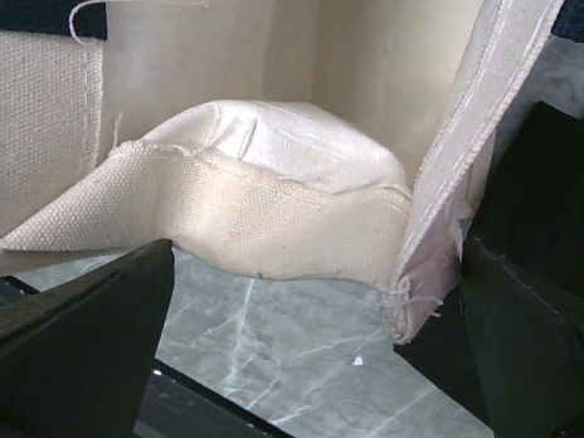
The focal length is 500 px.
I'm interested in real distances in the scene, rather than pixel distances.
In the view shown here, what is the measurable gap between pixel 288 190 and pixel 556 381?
78mm

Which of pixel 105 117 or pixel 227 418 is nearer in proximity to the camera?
pixel 105 117

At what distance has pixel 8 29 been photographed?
11.9 centimetres

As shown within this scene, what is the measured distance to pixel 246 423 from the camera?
1.227 ft

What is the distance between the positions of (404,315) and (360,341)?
23.4 cm

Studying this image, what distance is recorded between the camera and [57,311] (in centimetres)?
9.7

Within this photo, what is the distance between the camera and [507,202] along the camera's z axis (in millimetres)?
306

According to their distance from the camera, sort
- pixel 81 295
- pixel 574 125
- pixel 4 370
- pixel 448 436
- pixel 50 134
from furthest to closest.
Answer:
pixel 448 436, pixel 574 125, pixel 50 134, pixel 81 295, pixel 4 370

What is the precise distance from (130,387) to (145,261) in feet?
0.103

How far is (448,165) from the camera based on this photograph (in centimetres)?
11.0

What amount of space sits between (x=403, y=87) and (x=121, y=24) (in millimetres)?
225

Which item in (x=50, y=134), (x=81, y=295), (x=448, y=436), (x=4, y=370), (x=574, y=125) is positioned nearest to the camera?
(x=4, y=370)

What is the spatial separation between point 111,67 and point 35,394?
8.6cm

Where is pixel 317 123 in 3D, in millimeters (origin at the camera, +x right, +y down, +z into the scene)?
(7, -26, 136)

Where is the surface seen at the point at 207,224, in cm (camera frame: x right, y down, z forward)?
(-2.3, 0.1, 13.9)

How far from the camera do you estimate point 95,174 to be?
131 mm

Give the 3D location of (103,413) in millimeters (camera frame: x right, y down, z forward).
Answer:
(-41, 43, 114)

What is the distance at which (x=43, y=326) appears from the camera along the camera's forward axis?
0.092 metres

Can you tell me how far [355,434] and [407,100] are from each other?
23.7 centimetres

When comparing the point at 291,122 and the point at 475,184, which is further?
the point at 475,184

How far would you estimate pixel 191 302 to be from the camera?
37.4cm

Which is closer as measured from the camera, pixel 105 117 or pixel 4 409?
pixel 4 409

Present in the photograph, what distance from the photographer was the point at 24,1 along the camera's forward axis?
12.1cm
